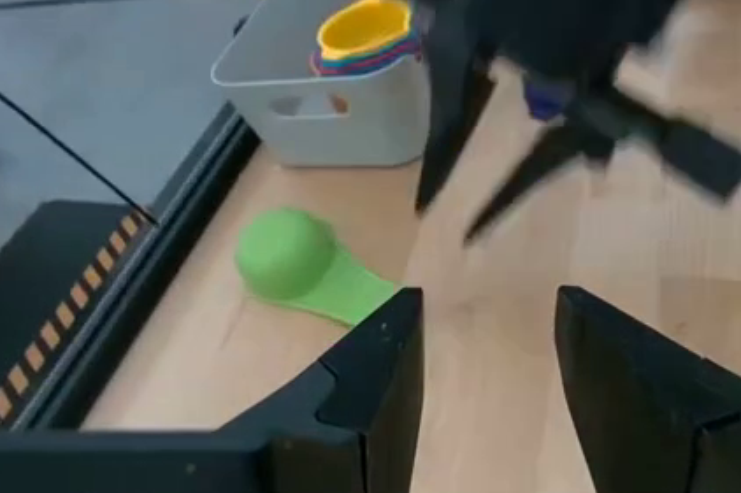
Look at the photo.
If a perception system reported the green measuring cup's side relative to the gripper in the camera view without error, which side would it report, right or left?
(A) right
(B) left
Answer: B
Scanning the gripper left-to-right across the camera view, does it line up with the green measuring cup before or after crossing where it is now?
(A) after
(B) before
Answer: B
